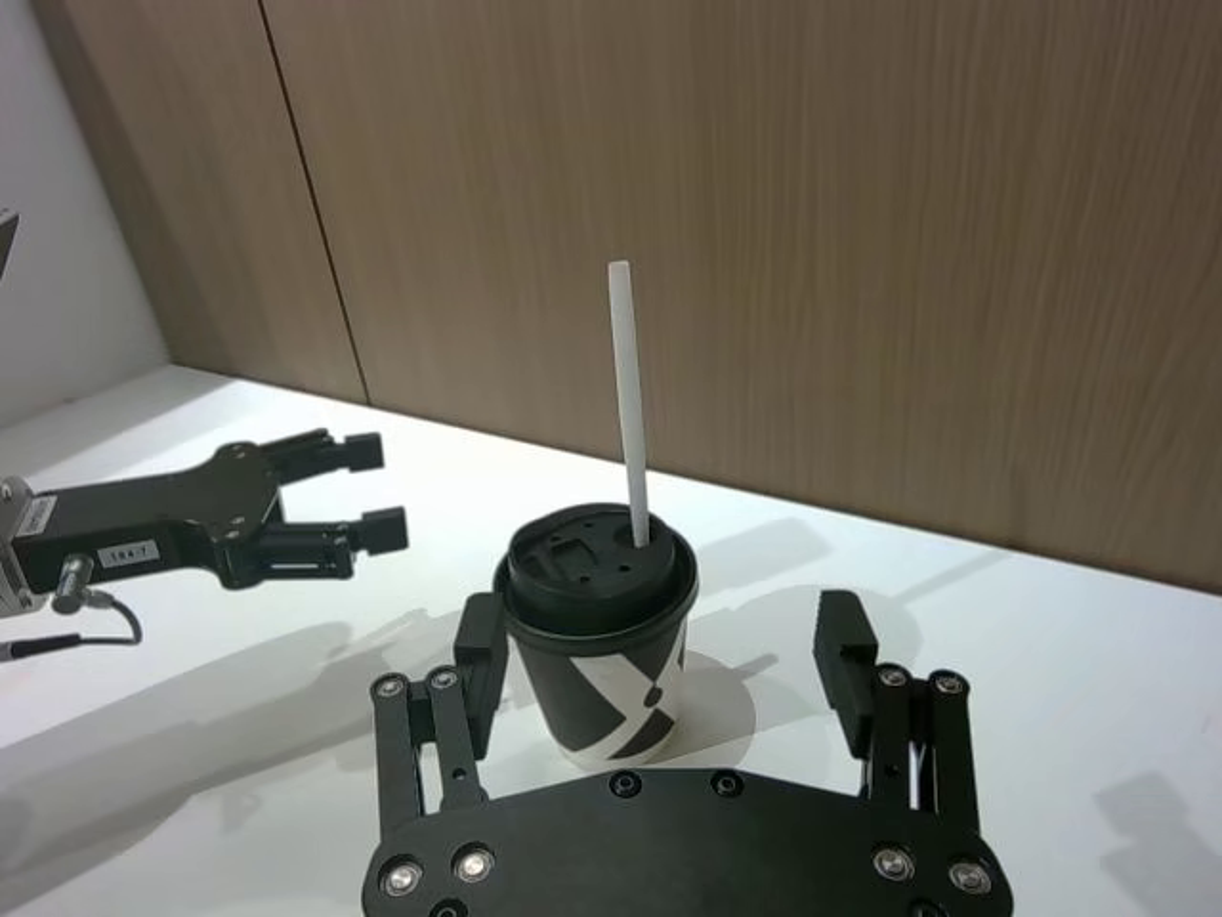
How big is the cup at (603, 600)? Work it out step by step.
True size ~ 12.0 cm
Opposite edges: (573, 506), (652, 754)
Size in the image = sqrt((652 - 573)**2 + (754 - 506)**2) = 260 px
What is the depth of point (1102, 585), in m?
0.424
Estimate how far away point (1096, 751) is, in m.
0.335
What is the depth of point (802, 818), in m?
0.108
